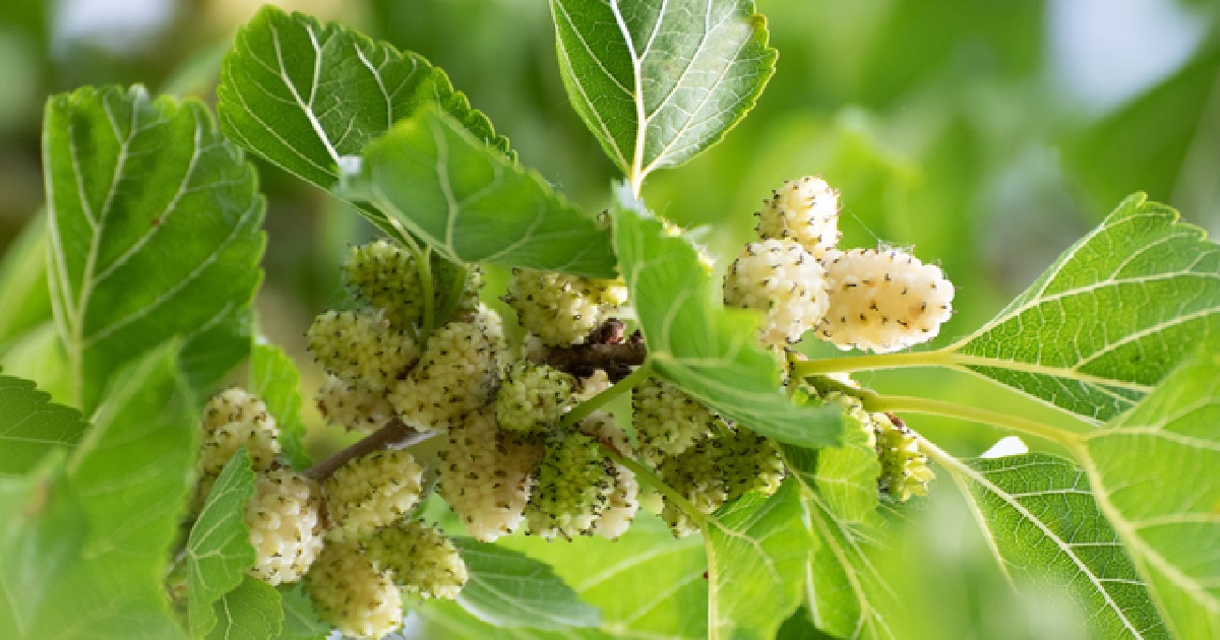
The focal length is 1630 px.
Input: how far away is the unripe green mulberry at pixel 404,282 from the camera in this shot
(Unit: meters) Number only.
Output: 0.254
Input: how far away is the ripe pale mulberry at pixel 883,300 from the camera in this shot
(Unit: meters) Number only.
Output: 0.244
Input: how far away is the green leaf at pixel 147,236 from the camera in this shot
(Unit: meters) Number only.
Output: 0.268
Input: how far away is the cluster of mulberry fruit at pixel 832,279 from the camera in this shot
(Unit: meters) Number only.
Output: 0.247
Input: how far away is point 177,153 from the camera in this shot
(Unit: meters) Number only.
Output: 0.261
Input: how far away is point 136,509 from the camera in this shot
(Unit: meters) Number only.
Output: 0.198
